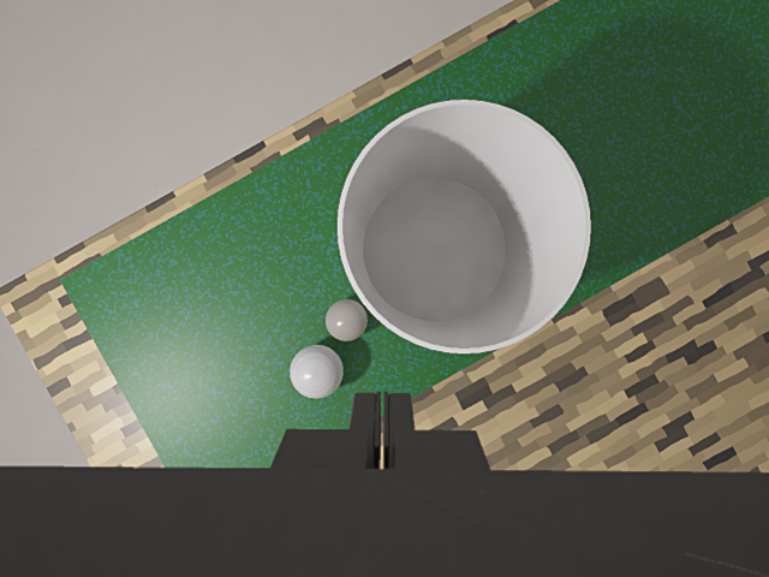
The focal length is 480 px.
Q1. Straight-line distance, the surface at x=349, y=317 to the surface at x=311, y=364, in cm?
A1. 4.6

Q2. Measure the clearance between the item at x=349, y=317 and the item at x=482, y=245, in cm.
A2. 1.3

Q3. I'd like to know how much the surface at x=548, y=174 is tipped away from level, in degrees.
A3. 89

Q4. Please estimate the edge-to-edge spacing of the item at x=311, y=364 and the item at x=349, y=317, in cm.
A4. 1.0

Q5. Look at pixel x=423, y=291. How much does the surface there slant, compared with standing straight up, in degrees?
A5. 90

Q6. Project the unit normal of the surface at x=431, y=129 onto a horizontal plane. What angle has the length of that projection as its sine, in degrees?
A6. 89

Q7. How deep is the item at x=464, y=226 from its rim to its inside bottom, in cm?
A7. 14.7

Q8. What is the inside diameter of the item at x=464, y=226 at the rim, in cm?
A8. 13.3

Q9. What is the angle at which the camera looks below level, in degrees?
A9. 90

